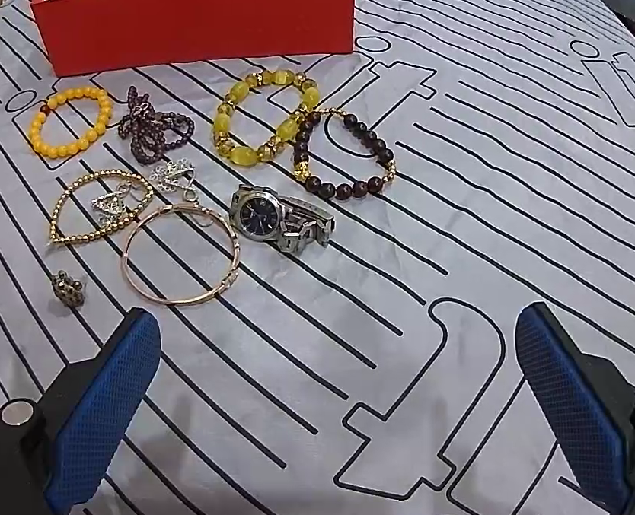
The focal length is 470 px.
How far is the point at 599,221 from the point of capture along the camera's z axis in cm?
22.4

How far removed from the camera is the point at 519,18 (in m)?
0.334

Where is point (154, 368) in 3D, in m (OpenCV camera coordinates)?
(-0.042, 0.030, 0.116)

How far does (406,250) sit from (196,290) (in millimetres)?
100

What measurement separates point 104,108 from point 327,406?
0.749 feet

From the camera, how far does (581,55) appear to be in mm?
305

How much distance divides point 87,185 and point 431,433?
21.8 cm

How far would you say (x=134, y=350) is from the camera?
104 mm

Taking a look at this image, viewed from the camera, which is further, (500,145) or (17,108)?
(17,108)

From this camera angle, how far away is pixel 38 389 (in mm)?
183

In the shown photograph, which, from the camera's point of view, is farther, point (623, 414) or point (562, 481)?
point (562, 481)

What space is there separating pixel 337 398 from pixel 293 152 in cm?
13.9

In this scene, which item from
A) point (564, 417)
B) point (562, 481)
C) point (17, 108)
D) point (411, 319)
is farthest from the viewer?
point (17, 108)

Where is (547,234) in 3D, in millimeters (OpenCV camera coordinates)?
(117, -9, 222)

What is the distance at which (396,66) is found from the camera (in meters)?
0.296

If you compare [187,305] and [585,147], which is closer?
[187,305]

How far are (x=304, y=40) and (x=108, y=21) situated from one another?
0.452ft

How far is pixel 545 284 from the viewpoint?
208 mm

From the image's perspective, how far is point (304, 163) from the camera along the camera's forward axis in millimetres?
246

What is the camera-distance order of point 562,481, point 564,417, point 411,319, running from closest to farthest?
point 564,417, point 562,481, point 411,319

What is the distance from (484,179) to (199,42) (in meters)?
0.207

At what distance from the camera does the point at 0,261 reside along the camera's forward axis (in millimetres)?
220

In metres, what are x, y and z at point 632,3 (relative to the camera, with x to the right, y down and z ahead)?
(0.384, -0.294, 0.416)
